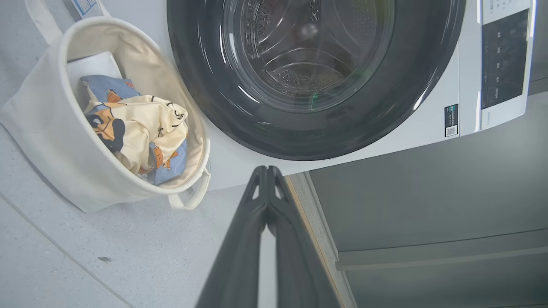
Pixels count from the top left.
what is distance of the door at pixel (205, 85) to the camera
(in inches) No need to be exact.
roughly 17 in
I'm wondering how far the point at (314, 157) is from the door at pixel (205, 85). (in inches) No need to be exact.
roughly 11 in
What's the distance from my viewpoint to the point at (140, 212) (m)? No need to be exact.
roughly 0.52 m
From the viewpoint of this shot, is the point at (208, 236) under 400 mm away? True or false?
false
